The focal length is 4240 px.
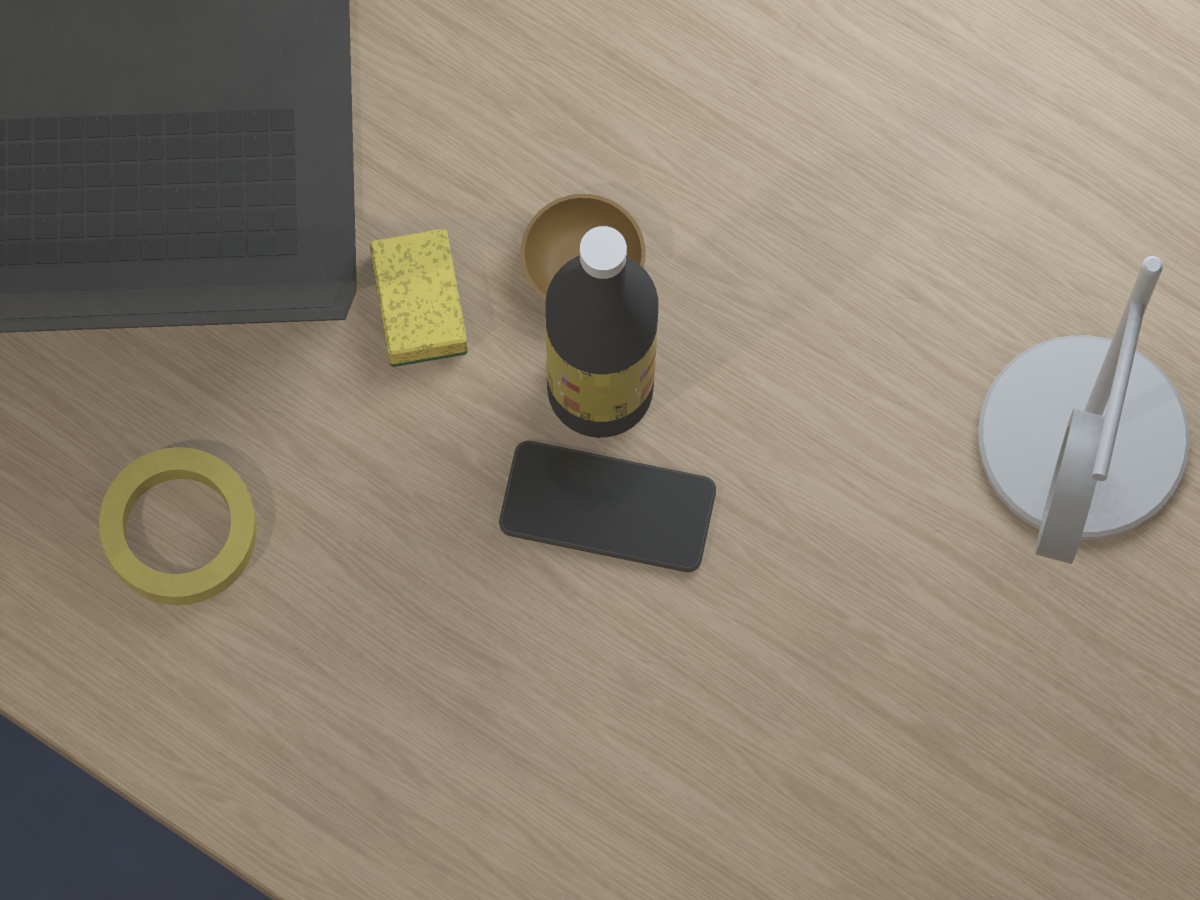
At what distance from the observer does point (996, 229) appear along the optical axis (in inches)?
120.29

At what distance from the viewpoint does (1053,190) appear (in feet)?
10.053

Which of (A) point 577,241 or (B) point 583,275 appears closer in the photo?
(B) point 583,275

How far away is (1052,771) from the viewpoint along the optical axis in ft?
9.656

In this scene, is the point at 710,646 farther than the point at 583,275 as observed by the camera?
Yes

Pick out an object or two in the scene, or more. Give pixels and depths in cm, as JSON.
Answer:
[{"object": "sponge", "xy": [418, 297], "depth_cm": 300.4}, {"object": "bottle", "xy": [601, 338], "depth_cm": 281.5}]

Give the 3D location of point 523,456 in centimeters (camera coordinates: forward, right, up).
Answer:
(299.7, -5.4, -0.5)

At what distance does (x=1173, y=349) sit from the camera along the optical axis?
3031mm

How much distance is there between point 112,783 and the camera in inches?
115.66

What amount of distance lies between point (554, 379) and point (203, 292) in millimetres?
256

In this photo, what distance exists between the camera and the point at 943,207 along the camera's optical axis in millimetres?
3060

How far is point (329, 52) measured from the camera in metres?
3.078

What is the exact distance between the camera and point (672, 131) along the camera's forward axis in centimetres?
307.5

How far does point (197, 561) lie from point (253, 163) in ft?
0.968

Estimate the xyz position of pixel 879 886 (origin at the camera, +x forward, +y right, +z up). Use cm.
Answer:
(292.0, 19.2, -30.1)

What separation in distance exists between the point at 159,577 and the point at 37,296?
218 mm

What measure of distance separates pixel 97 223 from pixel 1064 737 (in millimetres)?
778
